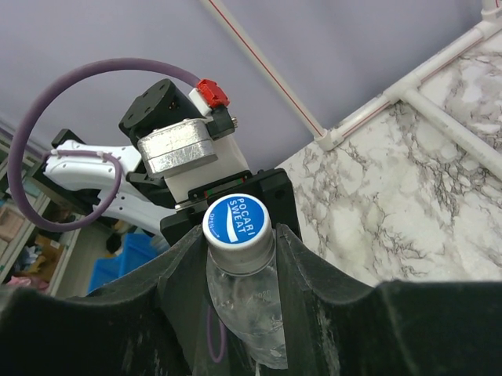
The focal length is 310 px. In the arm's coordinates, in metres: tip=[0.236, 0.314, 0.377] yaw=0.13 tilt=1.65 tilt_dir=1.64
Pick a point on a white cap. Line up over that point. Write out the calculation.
White cap: at (236, 223)
Where the gripper would land: (241, 230)
Gap right in the picture ≈ 0.010 m
Gap up in the picture ≈ -0.010 m (measured in the arm's xy plane; from this camera angle, the point appears above the landing spot)
Picture right, in the arm's axes = (cos(yaw), sin(yaw)) = (cos(0.13), sin(0.13)) = (0.992, 0.130)
Picture up, in the arm's axes = (-sin(yaw), cos(yaw)) = (-0.130, 0.992)
Move = gap right × picture right + gap up × picture up = 0.010 × (0.992, 0.130) + (-0.010) × (-0.130, 0.992) = (0.011, -0.009) m
New position = tip + move = (0.236, 0.314) + (0.011, -0.009) = (0.247, 0.305) m
Distance to move = √(0.011² + (-0.009)²) = 0.014 m
Lined up before the move (within 0.02 m)? 0.014 < 0.02, so yes
